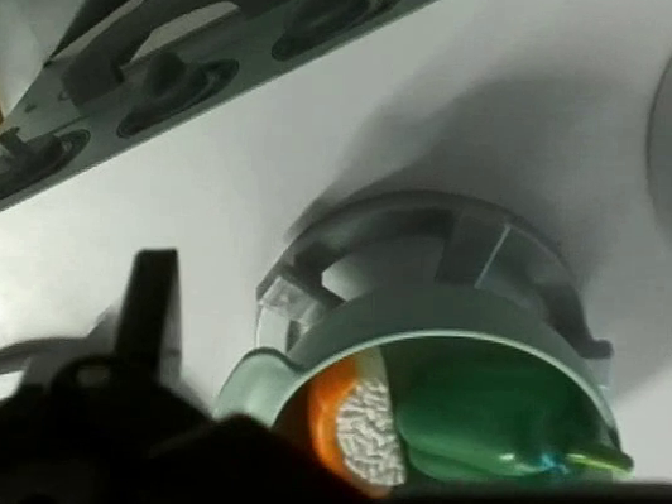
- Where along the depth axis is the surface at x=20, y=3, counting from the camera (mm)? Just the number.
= 549
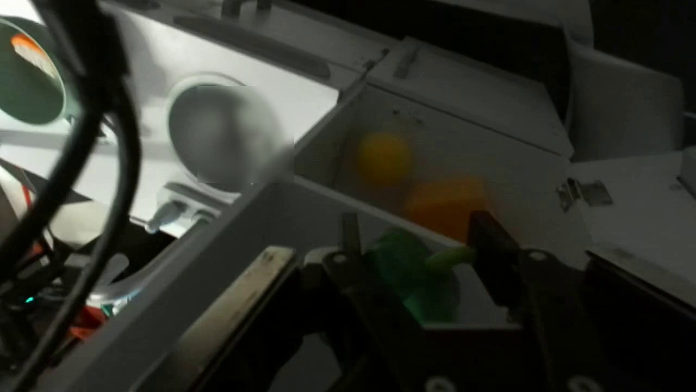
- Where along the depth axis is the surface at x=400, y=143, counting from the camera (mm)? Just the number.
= 482
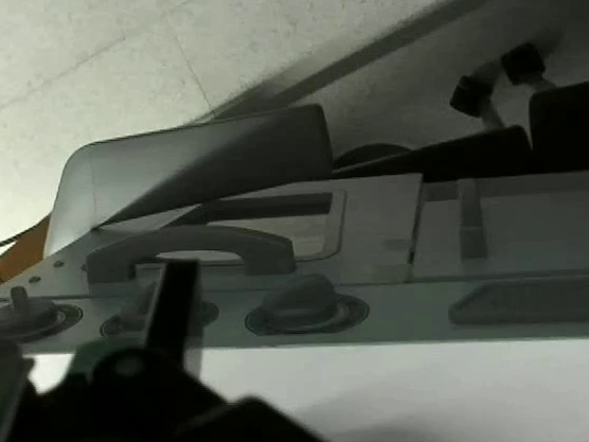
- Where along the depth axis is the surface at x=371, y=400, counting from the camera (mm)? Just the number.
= 321
